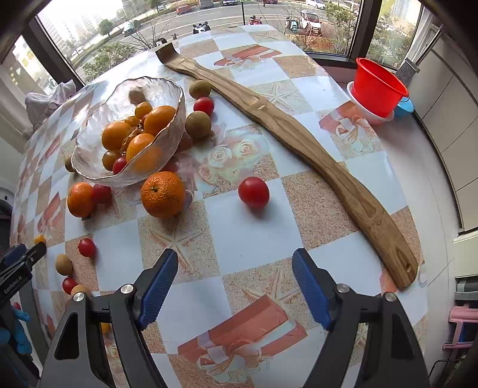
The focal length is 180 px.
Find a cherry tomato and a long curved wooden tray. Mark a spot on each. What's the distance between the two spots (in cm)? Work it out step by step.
Cherry tomato: at (253, 192), depth ≈ 12.9 cm
Long curved wooden tray: at (298, 131), depth ≈ 14.9 cm
Offset in the image plane ≈ 7.2 cm
Depth offset = 14.9 - 12.9 = 2.0 cm
Straight-line distance = √(offset in the image plane² + depth offset²) = √(7.2² + 2.0²) = 7.5 cm
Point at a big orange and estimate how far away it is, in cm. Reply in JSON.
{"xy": [162, 194], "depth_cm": 12.5}
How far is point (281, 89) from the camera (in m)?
0.180
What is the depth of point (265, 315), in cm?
11.8
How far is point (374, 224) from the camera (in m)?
0.117
